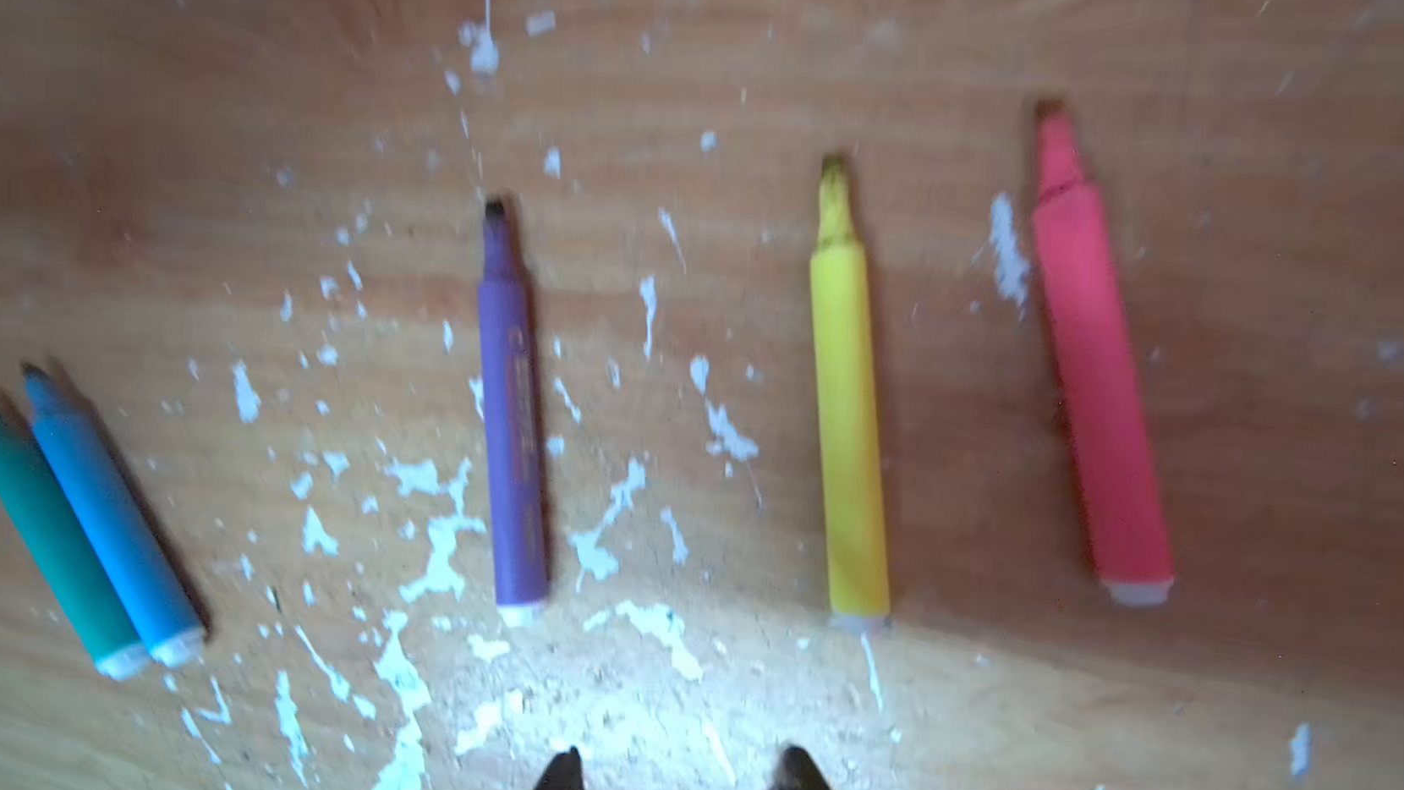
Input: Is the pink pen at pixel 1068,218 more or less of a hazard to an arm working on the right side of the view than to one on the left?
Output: more
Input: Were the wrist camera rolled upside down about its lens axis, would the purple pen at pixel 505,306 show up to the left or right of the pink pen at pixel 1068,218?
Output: right
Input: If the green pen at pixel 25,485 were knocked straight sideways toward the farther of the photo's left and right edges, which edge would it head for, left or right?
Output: right
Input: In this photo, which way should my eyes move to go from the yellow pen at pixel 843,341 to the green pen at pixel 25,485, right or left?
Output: left
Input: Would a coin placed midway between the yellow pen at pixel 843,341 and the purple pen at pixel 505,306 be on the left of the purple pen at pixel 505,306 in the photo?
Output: no
